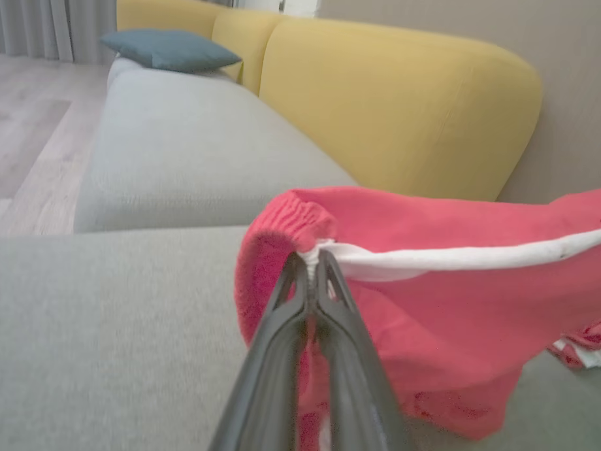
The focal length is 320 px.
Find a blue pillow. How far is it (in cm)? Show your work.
Position in the image: (176, 51)
Edges: (108, 47), (235, 54)
Size in pixels = √((235 - 108)² + (54 - 47)²) = 127 px
Real size ≈ 57.2 cm
Depth = focal length × real size / size in pixels = 320 × 57.2 / 127 = 144.1 cm
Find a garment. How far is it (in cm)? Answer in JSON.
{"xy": [481, 276], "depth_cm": 13.3}
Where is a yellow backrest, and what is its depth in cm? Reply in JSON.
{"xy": [415, 102], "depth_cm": 65.2}
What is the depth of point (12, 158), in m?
1.152
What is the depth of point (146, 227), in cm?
50.3
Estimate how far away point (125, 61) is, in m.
1.459
